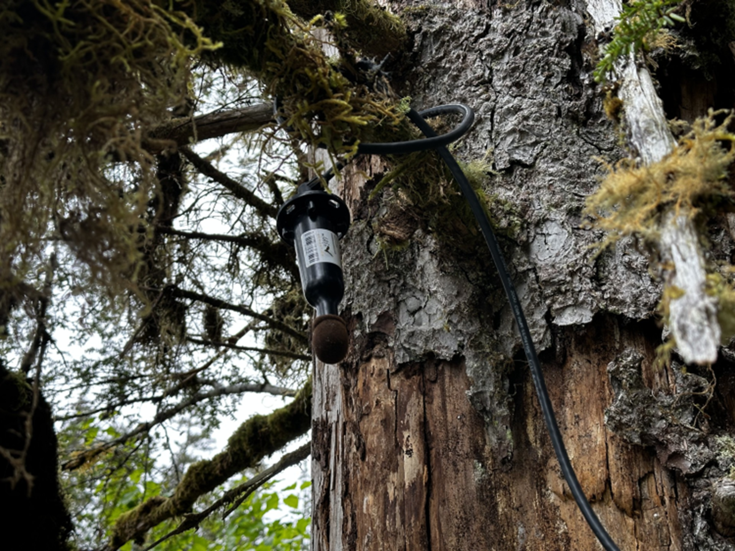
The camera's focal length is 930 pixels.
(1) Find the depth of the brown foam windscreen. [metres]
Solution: 0.604
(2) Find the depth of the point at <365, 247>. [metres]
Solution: 0.727
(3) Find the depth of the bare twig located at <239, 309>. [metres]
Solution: 1.038
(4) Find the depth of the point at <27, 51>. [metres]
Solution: 0.525
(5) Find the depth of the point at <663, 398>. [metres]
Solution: 0.618
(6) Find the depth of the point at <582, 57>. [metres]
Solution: 0.716
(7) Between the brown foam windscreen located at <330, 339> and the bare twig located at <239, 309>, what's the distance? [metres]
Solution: 0.450
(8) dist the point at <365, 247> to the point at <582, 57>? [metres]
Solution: 0.223
